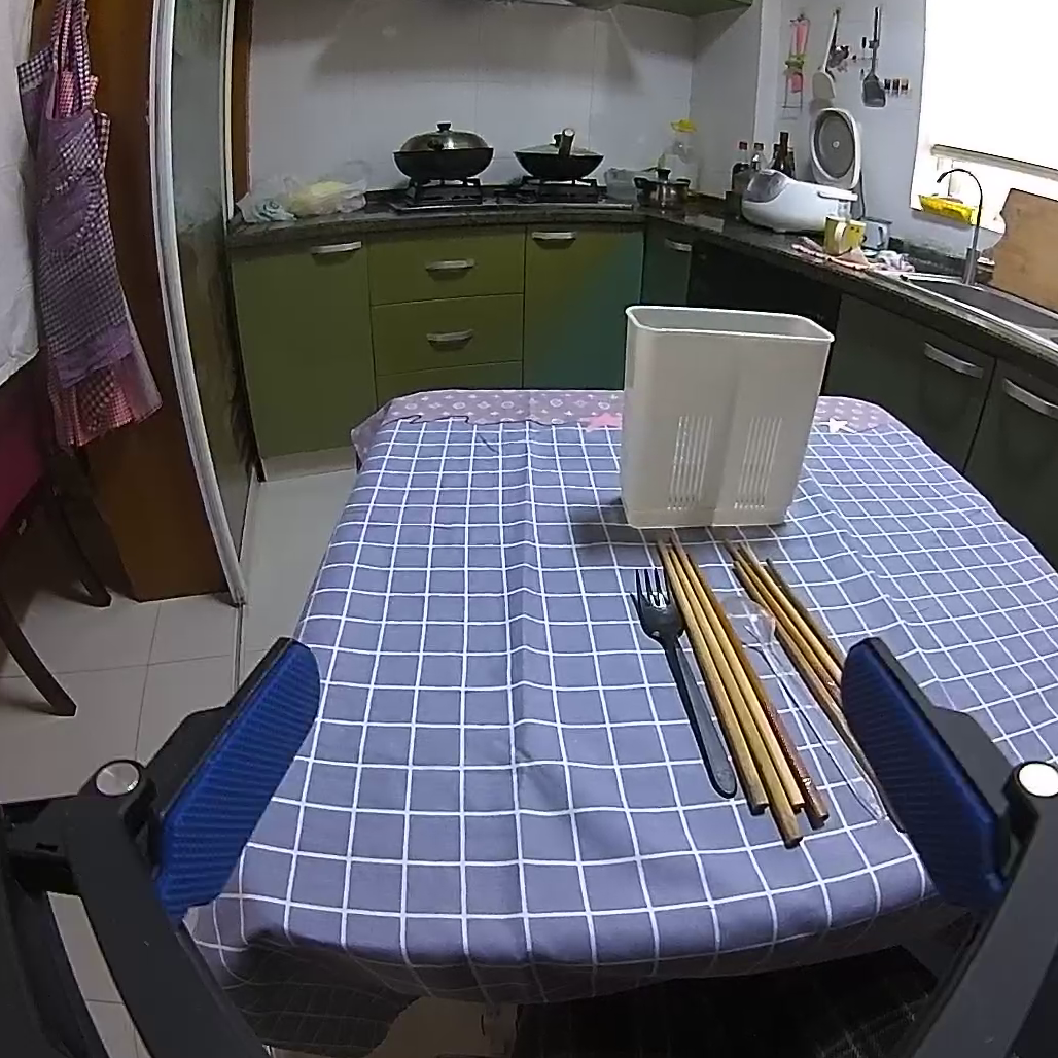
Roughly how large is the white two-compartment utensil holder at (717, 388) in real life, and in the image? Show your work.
True size ≈ 16.5 cm
Edge pixels: (720, 524), (730, 310)
Size in the image = √((730 - 720)² + (524 - 310)²) = 214 px
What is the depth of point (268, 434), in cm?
181.5
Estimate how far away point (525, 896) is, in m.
0.226
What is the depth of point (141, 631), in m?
1.248
